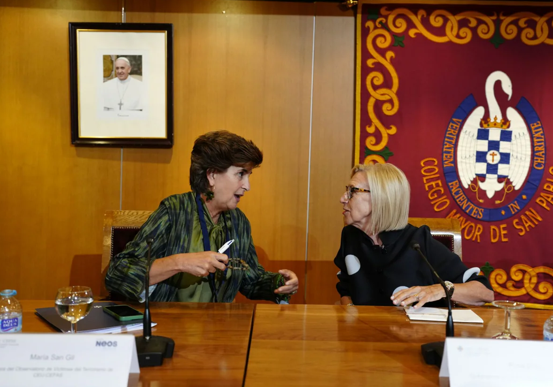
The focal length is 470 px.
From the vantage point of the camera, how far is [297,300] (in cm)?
329

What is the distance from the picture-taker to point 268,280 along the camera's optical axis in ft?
7.00

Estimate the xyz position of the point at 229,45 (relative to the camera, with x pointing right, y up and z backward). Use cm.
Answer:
(-32, 100, -318)

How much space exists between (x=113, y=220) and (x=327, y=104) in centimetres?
168

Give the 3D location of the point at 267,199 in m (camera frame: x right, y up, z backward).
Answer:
(-0.06, -0.04, -3.24)

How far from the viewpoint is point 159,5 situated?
313 centimetres

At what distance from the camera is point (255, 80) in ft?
10.5

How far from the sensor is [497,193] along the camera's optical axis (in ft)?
10.5

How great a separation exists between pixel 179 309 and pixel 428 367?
887 mm

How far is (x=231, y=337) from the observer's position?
55.5 inches

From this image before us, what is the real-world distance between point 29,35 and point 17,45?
0.10 meters

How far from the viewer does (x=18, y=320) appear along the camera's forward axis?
54.2 inches

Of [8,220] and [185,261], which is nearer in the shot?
[185,261]

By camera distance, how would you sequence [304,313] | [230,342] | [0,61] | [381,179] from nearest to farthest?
1. [230,342]
2. [304,313]
3. [381,179]
4. [0,61]

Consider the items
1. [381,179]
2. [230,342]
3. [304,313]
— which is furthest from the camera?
[381,179]

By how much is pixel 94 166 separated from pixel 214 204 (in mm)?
1434

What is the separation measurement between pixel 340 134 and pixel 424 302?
1.77 meters

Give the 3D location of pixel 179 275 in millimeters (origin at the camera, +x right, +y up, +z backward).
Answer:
(-410, -346, -1996)

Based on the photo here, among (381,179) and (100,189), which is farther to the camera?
(100,189)

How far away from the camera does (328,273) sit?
10.7 ft

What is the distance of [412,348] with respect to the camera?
4.48 ft

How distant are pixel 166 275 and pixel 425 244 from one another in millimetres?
1109
